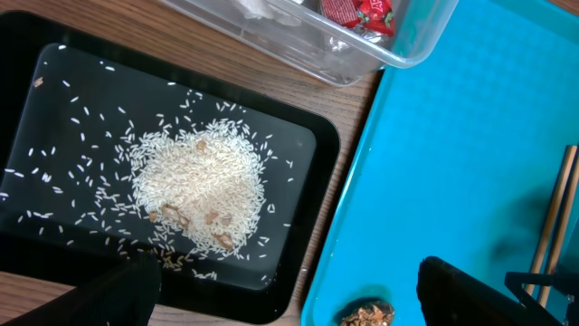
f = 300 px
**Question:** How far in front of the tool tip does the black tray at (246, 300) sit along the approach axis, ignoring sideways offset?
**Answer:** The black tray at (246, 300) is 12.0 cm ahead.

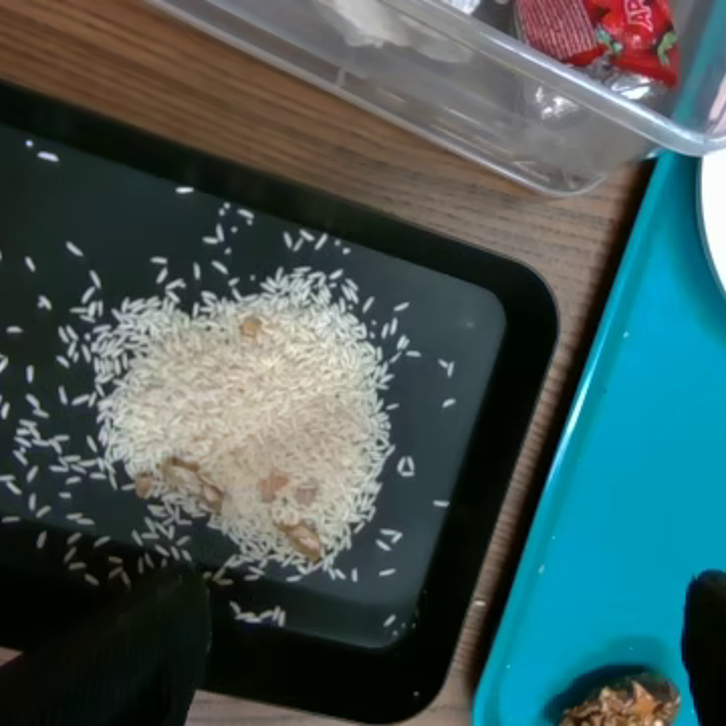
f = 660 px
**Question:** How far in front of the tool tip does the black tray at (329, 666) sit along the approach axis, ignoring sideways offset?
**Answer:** The black tray at (329, 666) is 12.0 cm ahead.

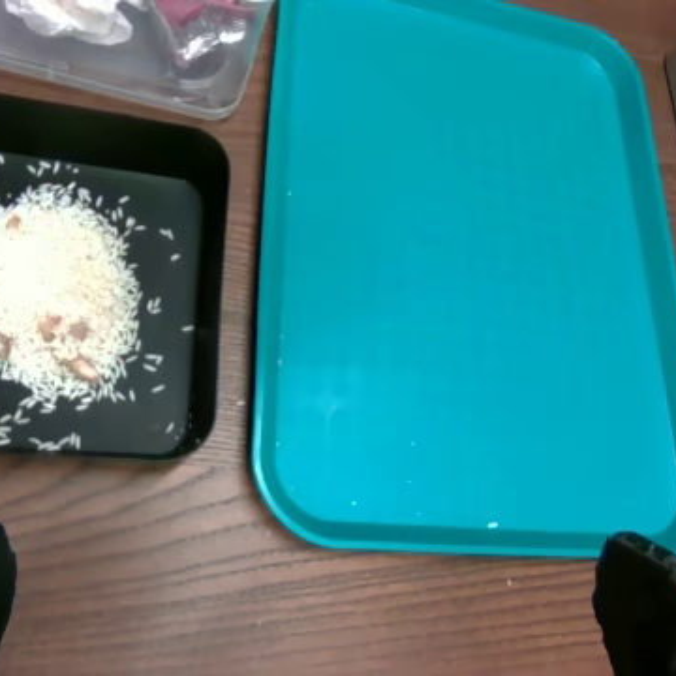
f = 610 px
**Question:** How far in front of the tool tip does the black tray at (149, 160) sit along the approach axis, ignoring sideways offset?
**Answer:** The black tray at (149, 160) is 29.2 cm ahead.

